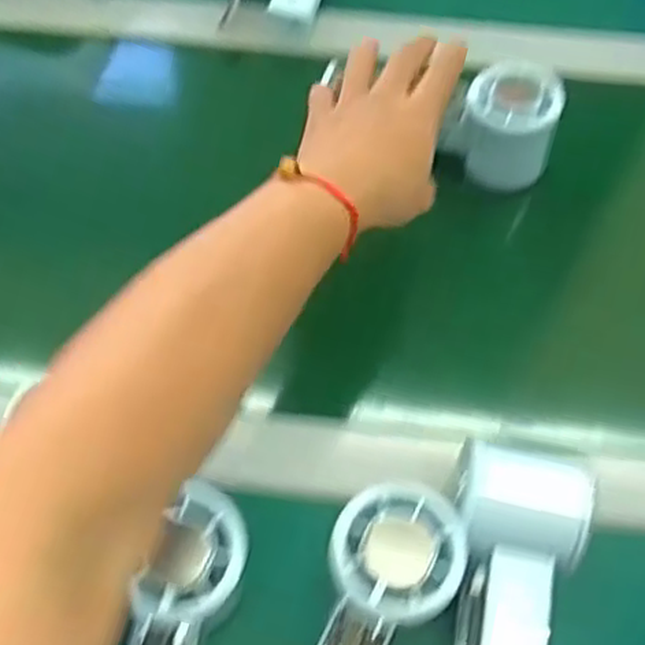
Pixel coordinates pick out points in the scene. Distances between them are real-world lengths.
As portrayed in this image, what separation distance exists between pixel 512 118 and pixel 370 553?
28.4cm

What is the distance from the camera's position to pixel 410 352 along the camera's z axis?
2.006 metres

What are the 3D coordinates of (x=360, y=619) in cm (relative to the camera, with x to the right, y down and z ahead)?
(1.7, 12.9, 34.2)

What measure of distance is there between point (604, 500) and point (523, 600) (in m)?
0.174

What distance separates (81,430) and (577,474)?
0.765 feet

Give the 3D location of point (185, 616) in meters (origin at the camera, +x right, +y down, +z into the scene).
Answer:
(-0.058, 0.124, 0.331)

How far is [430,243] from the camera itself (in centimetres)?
192.1

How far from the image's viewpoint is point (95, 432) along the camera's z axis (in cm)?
24.0

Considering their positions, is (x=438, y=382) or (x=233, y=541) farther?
(x=438, y=382)

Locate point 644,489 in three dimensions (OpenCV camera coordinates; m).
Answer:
(0.204, 0.106, 0.506)

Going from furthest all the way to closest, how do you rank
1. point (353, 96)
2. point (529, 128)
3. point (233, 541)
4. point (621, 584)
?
point (621, 584), point (529, 128), point (353, 96), point (233, 541)

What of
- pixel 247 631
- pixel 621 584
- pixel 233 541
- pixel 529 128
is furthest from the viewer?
pixel 621 584

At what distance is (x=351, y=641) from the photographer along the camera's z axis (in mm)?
340

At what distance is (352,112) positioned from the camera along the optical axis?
1.390 feet

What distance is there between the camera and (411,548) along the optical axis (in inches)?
13.62

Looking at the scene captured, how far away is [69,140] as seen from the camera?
81.7 cm

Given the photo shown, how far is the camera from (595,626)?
0.543 metres

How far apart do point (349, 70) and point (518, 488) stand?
0.796 ft

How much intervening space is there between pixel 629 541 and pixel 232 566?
332 millimetres

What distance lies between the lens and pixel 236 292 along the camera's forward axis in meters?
0.300

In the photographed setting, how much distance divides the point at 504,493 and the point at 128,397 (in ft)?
0.634

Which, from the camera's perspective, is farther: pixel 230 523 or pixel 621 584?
pixel 621 584

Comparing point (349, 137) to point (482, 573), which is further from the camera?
point (349, 137)
